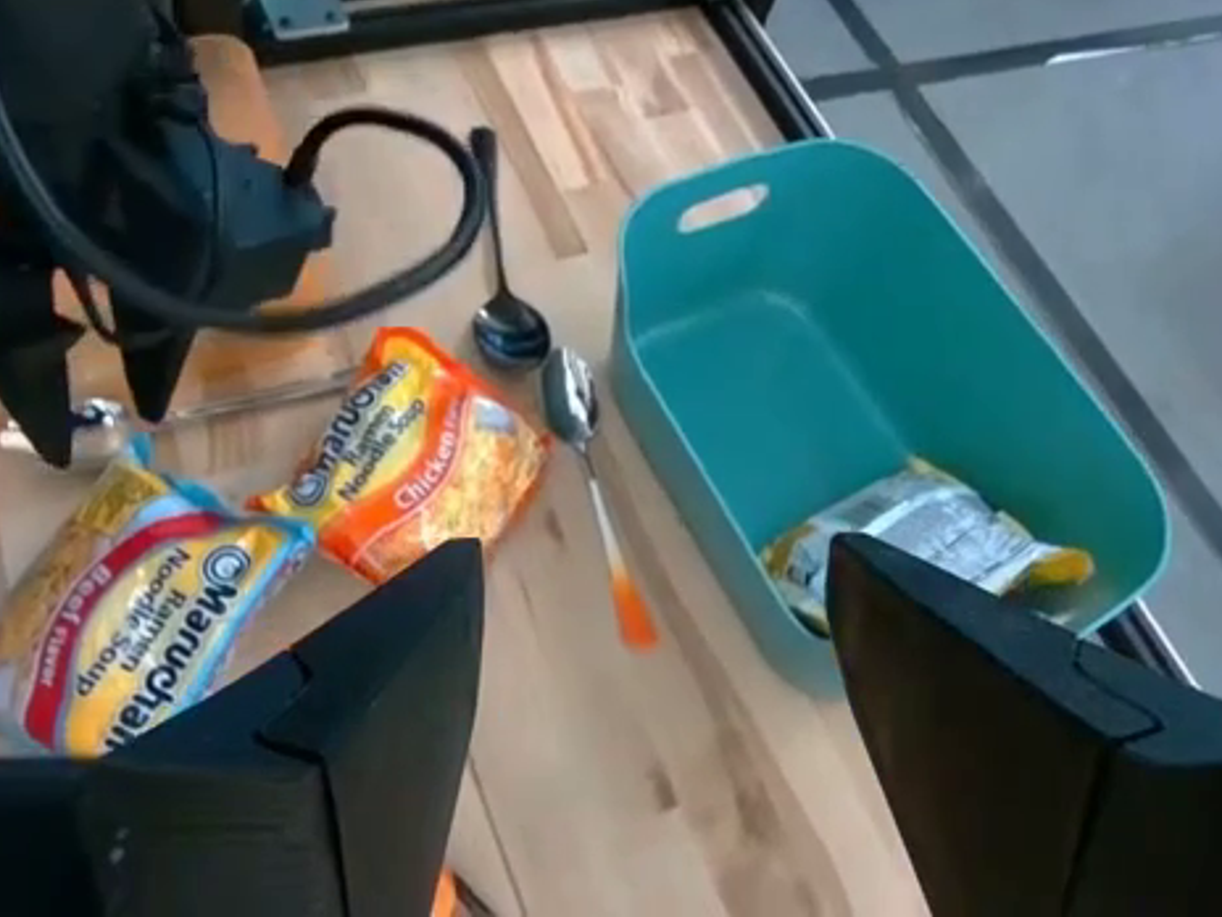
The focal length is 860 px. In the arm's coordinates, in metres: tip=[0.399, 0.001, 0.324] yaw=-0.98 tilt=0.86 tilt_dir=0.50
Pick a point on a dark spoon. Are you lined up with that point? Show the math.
Dark spoon: at (512, 333)
Where the gripper would land if lowered vertically: (533, 812)
Error right in the picture: about -0.024 m
Error up in the picture: about 0.252 m
Picture right, in the arm's axes = (cos(yaw), sin(yaw)) = (cos(-0.98), sin(-0.98)) = (0.557, -0.830)
Picture up, in the arm's axes = (-sin(yaw), cos(yaw)) = (0.830, 0.557)
Move = error right * picture right + error up * picture up = -0.024 * (0.557, -0.830) + 0.252 * (0.830, 0.557) = (0.196, 0.160) m
Goal = tip + move = (0.399, 0.001) + (0.196, 0.160) = (0.595, 0.161) m
Length of the move = sqrt(0.196^2 + 0.160^2) = 0.253 m
Lined up (within 0.02 m)? 0.253 >= 0.02, so no
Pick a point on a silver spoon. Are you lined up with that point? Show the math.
Silver spoon: at (564, 378)
Where the gripper would land if lowered vertically: (533, 812)
Error right in the picture: about 0.007 m
Error up in the picture: about 0.220 m
Picture right, in the arm's axes = (cos(yaw), sin(yaw)) = (cos(-0.98), sin(-0.98)) = (0.557, -0.830)
Picture up, in the arm's axes = (-sin(yaw), cos(yaw)) = (0.830, 0.557)
Move = error right * picture right + error up * picture up = 0.007 * (0.557, -0.830) + 0.220 * (0.830, 0.557) = (0.186, 0.117) m
Goal = tip + move = (0.399, 0.001) + (0.186, 0.117) = (0.585, 0.118) m
Length of the move = sqrt(0.186^2 + 0.117^2) = 0.220 m
Lined up (within 0.02 m)? 0.220 >= 0.02, so no
